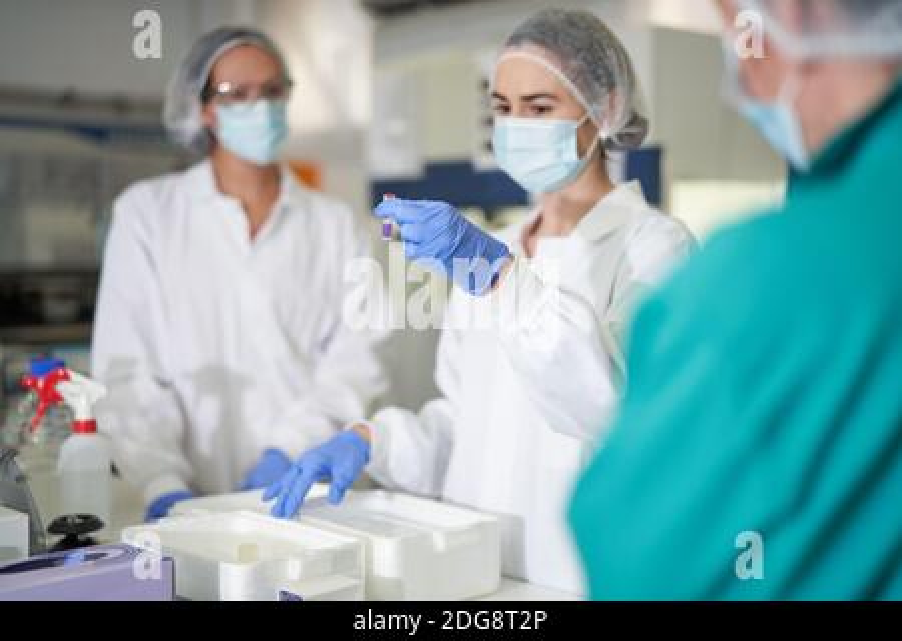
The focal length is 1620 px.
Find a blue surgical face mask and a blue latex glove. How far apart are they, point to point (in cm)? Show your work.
Blue surgical face mask: pixel (770, 115), depth ≈ 144.7 cm
Blue latex glove: pixel (447, 243), depth ≈ 185.5 cm
Difference across the image ≈ 30.5 cm
Depth difference = 185.5 − 144.7 = 40.8 cm
Straight-line distance = √(difference across the image² + depth difference²) = √(30.5² + 40.8²) = 50.9 cm
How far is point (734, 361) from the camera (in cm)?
134.4
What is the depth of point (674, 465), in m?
1.37
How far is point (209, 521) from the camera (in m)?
1.96
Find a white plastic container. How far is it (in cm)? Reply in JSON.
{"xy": [255, 557], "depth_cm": 190.6}
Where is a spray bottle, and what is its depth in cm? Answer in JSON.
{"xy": [79, 445], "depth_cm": 208.7}
